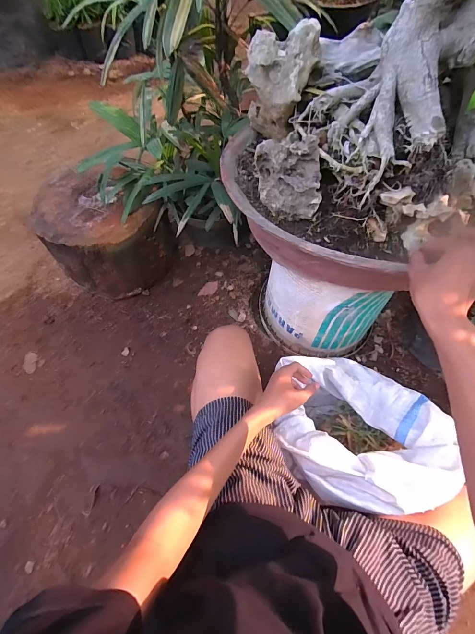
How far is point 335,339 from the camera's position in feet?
2.461

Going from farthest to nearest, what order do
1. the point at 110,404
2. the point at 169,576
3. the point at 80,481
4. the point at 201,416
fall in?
1. the point at 110,404
2. the point at 80,481
3. the point at 201,416
4. the point at 169,576

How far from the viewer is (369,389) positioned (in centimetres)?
70.0

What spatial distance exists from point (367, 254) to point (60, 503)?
830 mm

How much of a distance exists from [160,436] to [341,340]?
509mm

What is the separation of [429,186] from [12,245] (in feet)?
4.100

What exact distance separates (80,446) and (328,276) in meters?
0.710

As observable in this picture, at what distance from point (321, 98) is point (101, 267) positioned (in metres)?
0.667

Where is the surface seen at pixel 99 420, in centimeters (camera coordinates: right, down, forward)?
(-35.6, 26.7, 81.3)

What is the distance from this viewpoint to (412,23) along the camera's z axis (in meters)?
0.344

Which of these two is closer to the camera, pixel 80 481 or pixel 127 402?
pixel 80 481

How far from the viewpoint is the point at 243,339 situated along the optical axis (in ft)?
2.263

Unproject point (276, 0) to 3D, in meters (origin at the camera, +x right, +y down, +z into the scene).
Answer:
(0.055, -0.446, 0.445)

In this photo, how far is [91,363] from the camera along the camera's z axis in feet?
2.918

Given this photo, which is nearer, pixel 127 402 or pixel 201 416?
pixel 201 416

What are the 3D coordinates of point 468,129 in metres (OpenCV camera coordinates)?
(0.309, -0.251, 0.424)

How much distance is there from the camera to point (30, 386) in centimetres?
85.6

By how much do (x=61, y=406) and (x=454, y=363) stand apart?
0.875 metres

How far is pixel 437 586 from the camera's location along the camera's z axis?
470mm

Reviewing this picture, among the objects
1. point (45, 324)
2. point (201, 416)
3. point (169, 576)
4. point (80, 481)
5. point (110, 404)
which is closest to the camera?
point (169, 576)

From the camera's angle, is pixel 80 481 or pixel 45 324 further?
pixel 45 324

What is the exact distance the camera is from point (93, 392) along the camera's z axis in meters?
0.851

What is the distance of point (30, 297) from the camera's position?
98.5 centimetres
